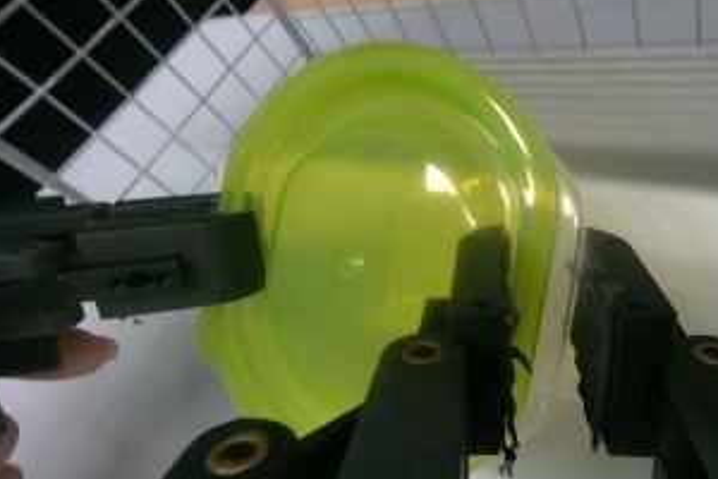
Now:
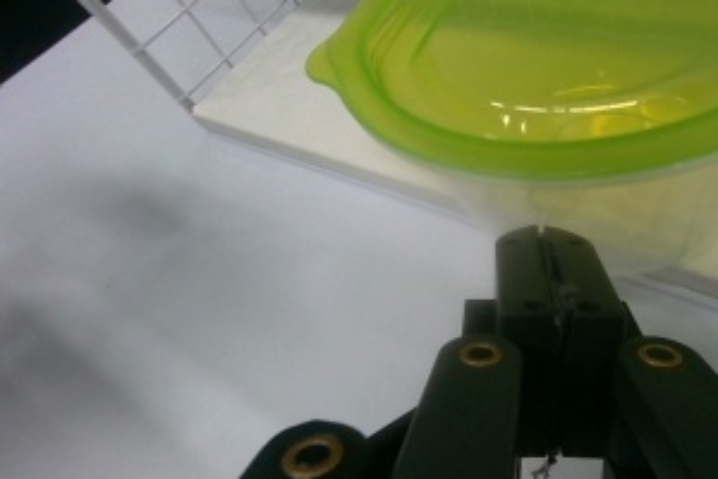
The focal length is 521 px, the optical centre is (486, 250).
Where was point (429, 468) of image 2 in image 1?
on the gripper
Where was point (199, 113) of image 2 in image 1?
hidden
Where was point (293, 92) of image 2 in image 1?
hidden
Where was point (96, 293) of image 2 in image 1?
[87, 433]
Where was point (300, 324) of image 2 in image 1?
hidden
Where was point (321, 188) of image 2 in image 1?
hidden
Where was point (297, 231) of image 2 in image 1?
hidden
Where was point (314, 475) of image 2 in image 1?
on the gripper
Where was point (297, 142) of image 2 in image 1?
hidden
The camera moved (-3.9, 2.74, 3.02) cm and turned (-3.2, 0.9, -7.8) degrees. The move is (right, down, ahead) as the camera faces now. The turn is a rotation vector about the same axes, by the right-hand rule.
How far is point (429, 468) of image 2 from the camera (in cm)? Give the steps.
In image 1: it moves with the camera, so can't triangulate
Depth by eye ≈ 5.4 cm
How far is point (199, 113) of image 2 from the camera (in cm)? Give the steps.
In image 1: hidden, so can't triangulate
Depth by eye ≈ 23.1 cm
